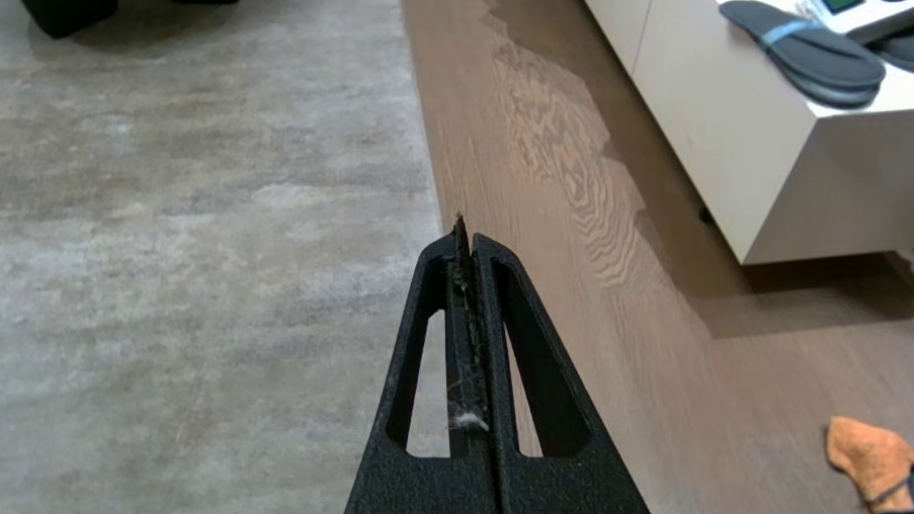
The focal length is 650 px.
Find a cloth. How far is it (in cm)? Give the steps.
Position in the image: (870, 453)
Edge pixels: (861, 497), (910, 446)
Size in the image = sqrt((910 - 861)**2 + (497 - 446)**2) = 71 px
Physical size ~ 10.1 cm
Distance from the camera = focal length * physical size / size in the image = 650 * 10.1 / 71 = 92.5 cm
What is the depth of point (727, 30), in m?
1.047
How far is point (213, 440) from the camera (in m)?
1.011
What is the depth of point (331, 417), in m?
1.031
